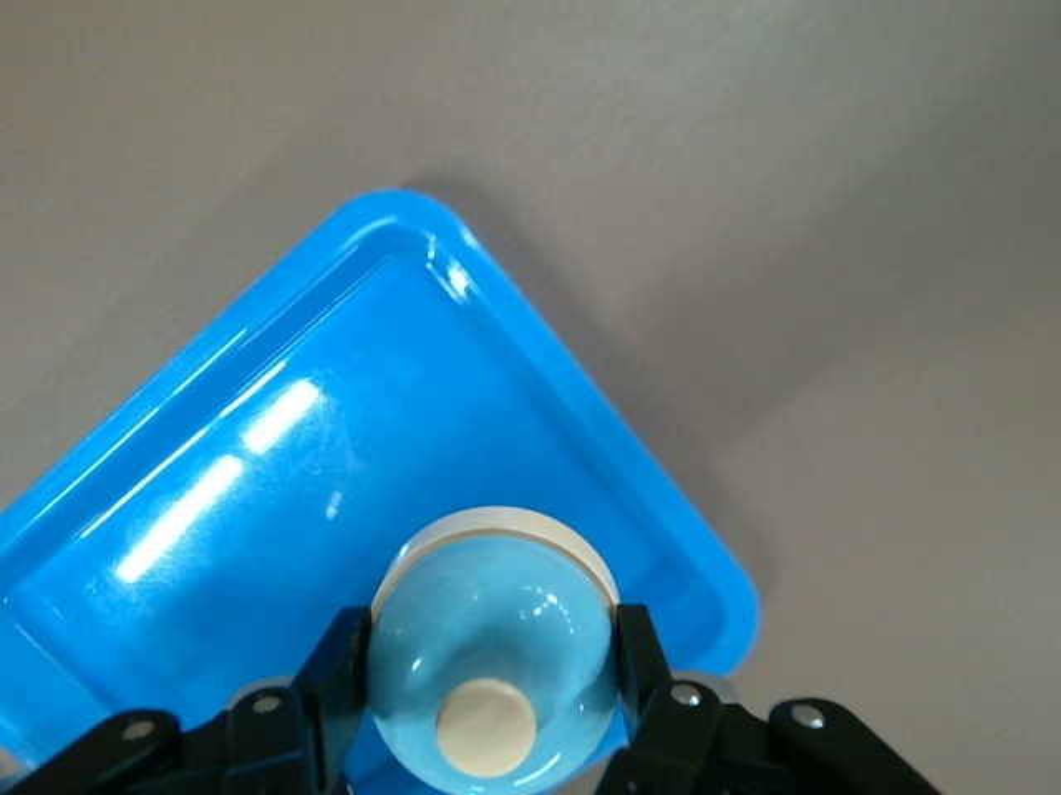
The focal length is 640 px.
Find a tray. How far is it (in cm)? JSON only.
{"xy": [249, 429], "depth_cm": 29.6}
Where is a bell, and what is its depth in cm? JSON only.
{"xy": [493, 663], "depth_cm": 13.0}
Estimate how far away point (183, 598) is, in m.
0.31
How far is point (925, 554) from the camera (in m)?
0.31
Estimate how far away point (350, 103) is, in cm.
27.4
